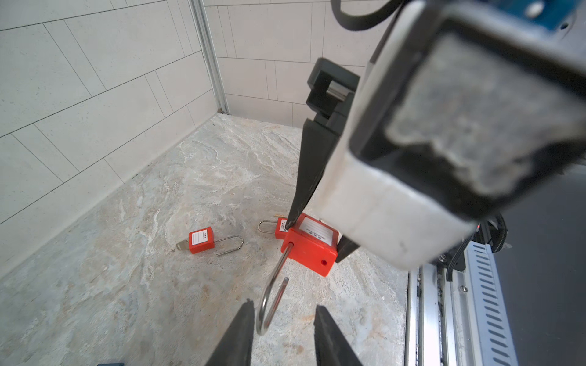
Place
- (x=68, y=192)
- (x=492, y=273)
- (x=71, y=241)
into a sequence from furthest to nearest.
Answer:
(x=68, y=192) > (x=71, y=241) > (x=492, y=273)

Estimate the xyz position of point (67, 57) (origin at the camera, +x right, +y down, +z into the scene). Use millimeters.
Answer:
(-466, -280, 444)

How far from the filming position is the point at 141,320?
34.1 cm

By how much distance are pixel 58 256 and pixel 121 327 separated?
251 mm

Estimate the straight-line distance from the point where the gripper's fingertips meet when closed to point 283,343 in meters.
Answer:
0.265

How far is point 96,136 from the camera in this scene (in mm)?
520

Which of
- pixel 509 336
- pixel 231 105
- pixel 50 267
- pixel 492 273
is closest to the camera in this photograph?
pixel 509 336

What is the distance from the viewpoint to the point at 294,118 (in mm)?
783

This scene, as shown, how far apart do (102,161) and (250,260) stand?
48.5cm

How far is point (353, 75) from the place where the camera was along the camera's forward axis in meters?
0.109

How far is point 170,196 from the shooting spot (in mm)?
533

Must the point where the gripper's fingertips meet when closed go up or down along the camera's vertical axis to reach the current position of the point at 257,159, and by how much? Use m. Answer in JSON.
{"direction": "up", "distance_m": 0.146}

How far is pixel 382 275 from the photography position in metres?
0.363

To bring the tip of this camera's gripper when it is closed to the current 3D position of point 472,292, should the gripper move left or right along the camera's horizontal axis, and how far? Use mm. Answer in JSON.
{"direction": "right", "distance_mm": 308}

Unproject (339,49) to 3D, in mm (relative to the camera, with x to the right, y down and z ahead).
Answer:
(162, -386, 582)

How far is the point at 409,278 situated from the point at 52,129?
779mm

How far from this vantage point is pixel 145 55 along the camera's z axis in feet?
1.893

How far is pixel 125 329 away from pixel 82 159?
0.412 metres

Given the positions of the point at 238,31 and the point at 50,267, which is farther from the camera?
the point at 238,31

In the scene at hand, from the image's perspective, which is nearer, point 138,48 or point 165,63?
point 138,48

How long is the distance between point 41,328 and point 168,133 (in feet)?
1.757

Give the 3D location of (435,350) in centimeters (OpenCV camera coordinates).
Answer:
(21.8, 20.6, 28.8)

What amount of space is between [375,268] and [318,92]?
344mm

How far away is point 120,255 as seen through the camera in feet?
1.400

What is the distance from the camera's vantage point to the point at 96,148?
526 mm

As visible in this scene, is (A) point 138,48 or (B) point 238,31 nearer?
(A) point 138,48

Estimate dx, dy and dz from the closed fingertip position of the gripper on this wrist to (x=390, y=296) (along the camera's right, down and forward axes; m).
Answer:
(0.180, 0.109, 0.245)
